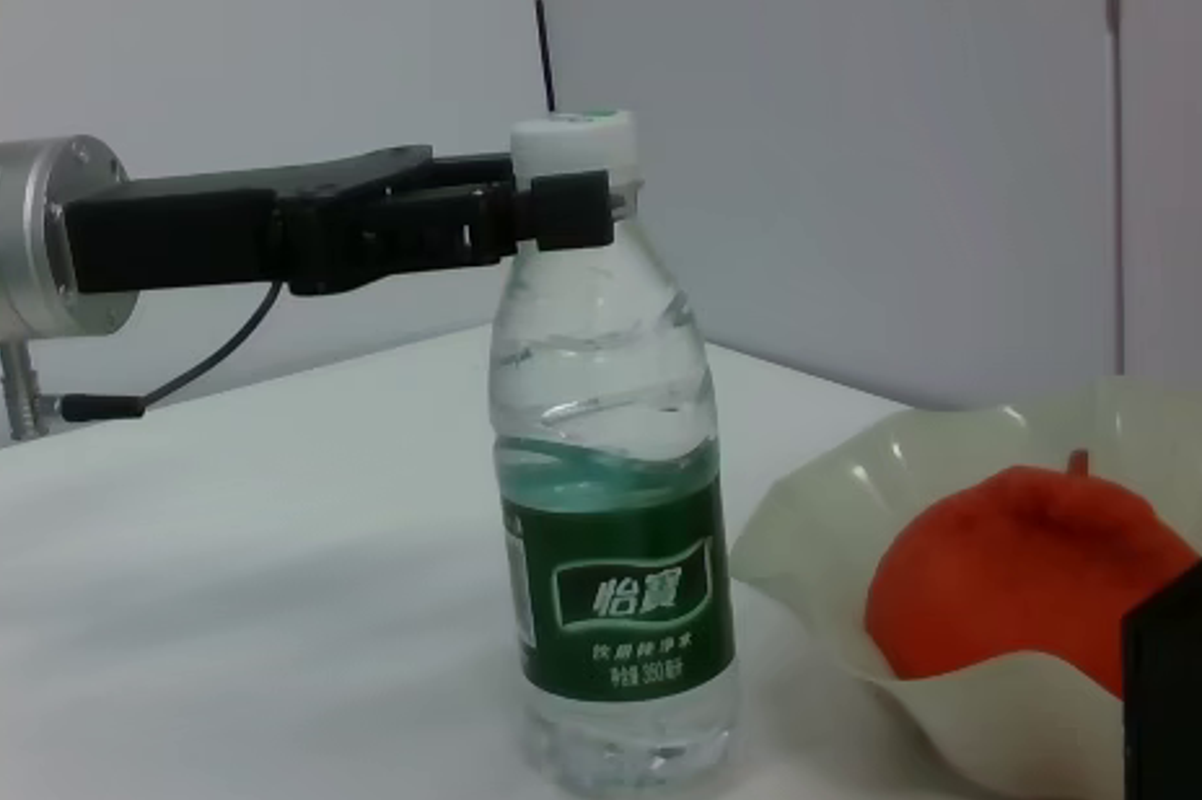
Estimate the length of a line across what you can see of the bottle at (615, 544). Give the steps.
Physical span ≈ 17.7 cm
Opposite edges: (576, 117), (638, 796)
Apparent span = √((638 - 576)² + (796 - 117)²) = 682 px
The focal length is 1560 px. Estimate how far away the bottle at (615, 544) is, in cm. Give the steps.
Depth = focal length × physical span / apparent span = 1560 × 17.7 / 682 = 40.5 cm
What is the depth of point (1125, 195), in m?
0.575
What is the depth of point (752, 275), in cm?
79.3
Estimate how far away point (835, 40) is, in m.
0.692
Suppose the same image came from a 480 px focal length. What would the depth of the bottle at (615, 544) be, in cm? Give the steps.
Depth = focal length × physical span / apparent span = 480 × 17.7 / 682 = 12.5 cm
